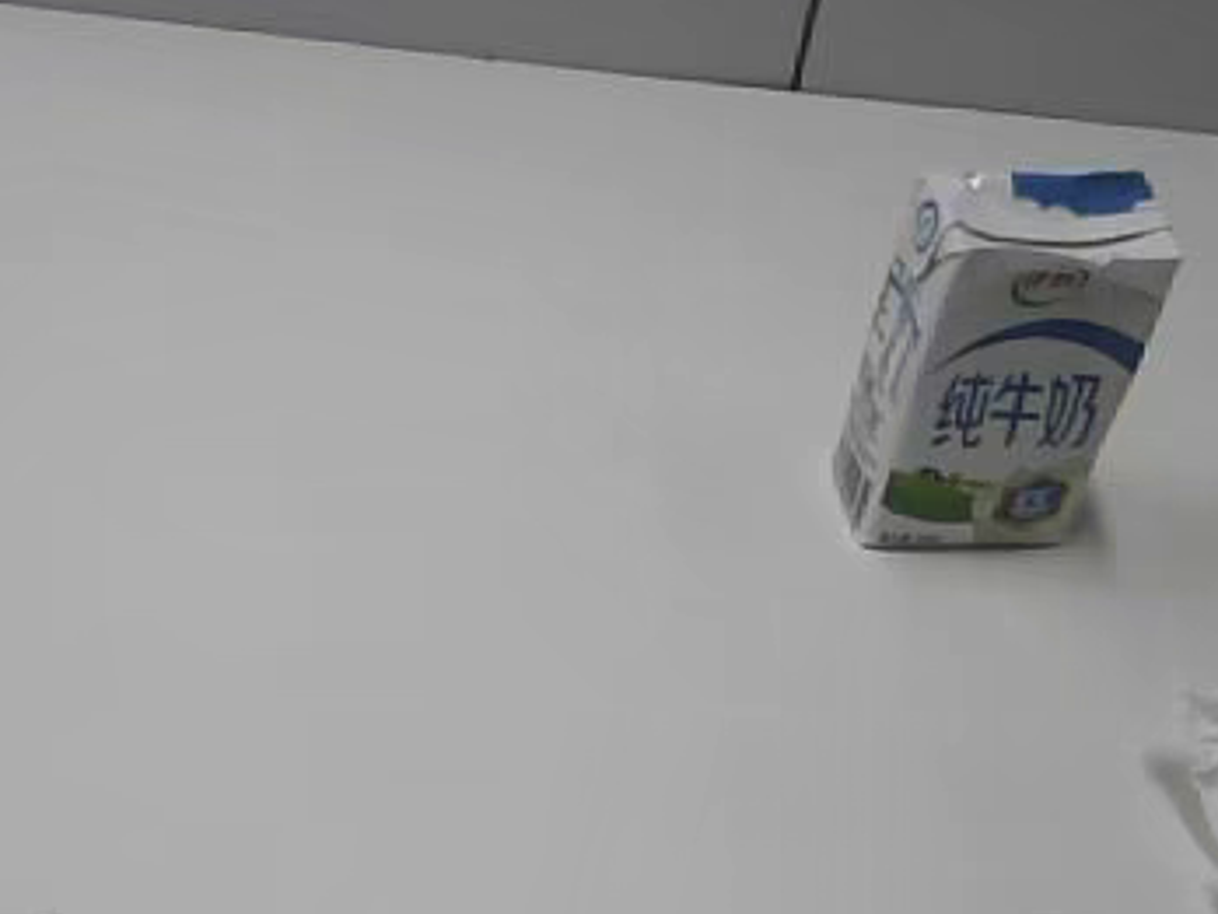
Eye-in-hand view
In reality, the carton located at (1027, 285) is 7cm wide.
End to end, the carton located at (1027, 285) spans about 11cm.
